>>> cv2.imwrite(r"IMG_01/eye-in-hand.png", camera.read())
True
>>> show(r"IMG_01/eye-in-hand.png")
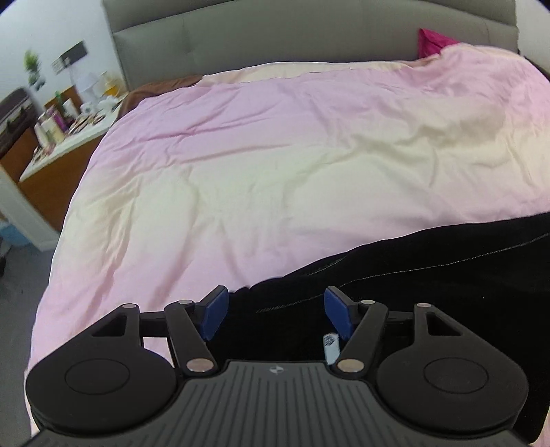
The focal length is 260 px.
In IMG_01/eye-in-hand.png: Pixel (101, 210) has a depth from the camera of 40.5 centimetres.
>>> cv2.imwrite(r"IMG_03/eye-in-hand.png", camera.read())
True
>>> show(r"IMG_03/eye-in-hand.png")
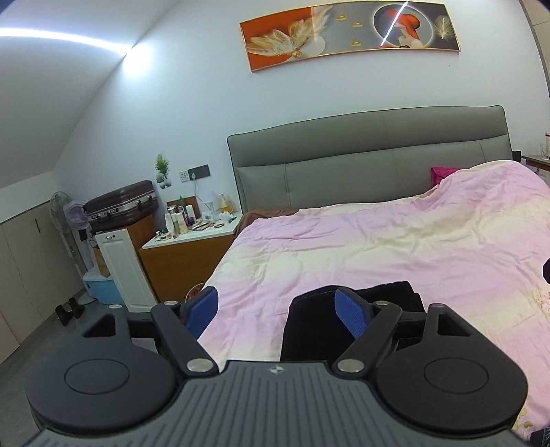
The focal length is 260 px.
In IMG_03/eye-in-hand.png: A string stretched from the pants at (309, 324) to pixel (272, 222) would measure 77.4 centimetres.
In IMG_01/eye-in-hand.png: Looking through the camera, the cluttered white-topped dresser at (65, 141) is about 81.2 centimetres away.
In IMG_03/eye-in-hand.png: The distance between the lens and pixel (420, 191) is 129.1 centimetres.
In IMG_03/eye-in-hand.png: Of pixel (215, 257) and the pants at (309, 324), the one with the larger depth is pixel (215, 257).
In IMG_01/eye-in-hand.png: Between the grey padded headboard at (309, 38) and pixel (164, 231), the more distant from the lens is the grey padded headboard at (309, 38).
